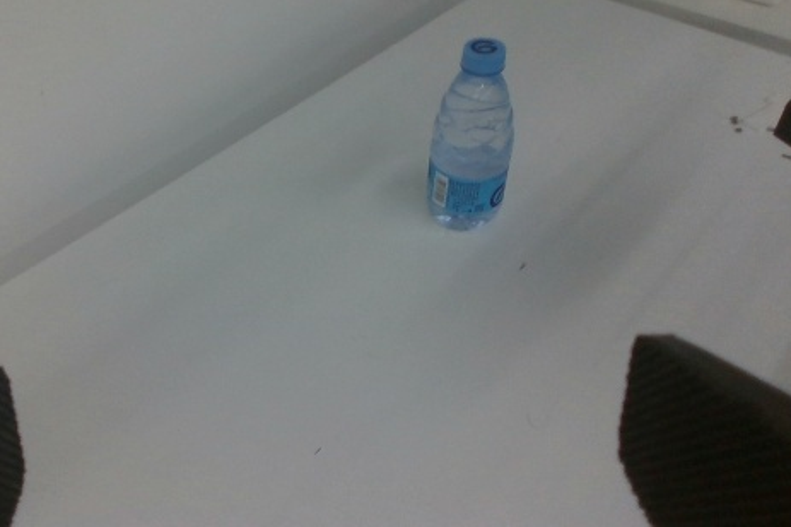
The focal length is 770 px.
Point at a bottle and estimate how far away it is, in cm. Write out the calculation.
Location: (472, 134)
Edges: (457, 229), (489, 40)
Span in the image = sqrt((489 - 457)^2 + (229 - 40)^2) = 192 px
Real span ≈ 15.7 cm
Depth = focal length * real span / span in the image = 770 * 15.7 / 192 = 63.0 cm
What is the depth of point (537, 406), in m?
0.524
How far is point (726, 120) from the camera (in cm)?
73.0
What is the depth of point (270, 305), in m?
0.600
